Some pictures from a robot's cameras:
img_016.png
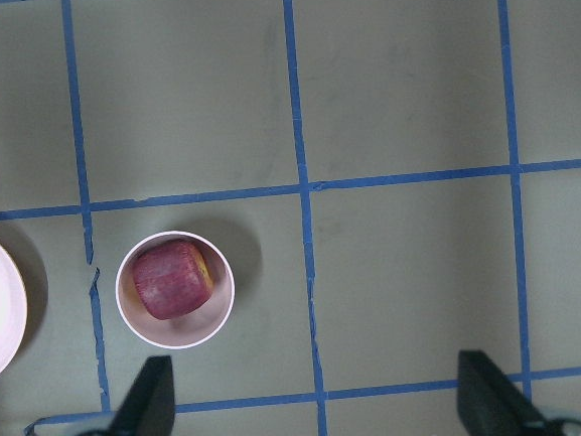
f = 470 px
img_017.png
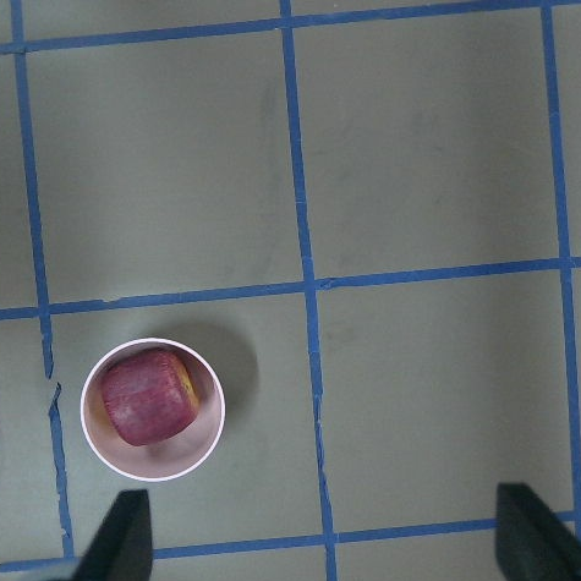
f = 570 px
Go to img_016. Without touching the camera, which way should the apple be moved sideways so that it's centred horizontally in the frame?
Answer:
right
